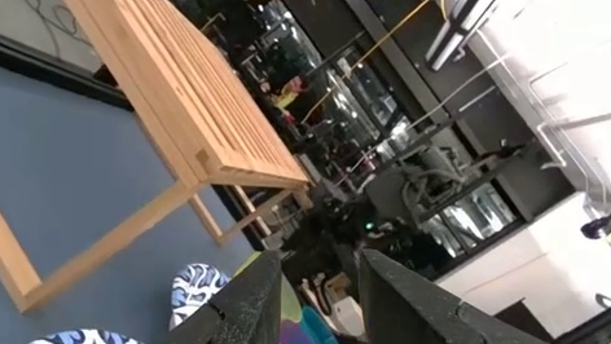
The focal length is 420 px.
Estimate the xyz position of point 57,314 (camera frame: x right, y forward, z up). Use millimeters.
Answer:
(-169, 270, -97)

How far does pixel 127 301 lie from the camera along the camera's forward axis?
1.120 ft

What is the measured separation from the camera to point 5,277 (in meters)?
0.249

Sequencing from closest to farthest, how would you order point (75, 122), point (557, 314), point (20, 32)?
1. point (75, 122)
2. point (20, 32)
3. point (557, 314)

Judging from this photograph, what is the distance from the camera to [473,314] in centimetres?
7.1

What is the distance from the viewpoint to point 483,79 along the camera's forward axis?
3.615 m

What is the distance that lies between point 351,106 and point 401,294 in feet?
11.543

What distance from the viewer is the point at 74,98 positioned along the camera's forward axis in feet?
1.633

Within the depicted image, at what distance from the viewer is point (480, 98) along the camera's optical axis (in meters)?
3.610

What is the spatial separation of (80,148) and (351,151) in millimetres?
2987

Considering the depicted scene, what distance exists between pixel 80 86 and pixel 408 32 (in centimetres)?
346.4

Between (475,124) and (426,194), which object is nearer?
(426,194)

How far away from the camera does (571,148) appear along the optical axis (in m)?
3.495

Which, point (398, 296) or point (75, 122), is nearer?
point (398, 296)

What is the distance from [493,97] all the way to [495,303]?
1.678 m

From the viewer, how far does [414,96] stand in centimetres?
356.6

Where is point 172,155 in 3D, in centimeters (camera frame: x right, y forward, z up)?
(-7.7, 23.9, 0.9)

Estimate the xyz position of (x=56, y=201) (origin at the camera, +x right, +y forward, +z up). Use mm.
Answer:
(-214, 345, -25)

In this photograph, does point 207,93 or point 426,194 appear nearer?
point 207,93

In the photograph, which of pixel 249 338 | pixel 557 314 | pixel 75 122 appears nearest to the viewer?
pixel 249 338

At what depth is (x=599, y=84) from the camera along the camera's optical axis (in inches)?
117.81

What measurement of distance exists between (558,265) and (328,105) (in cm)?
220.5

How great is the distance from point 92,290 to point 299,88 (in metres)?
3.279
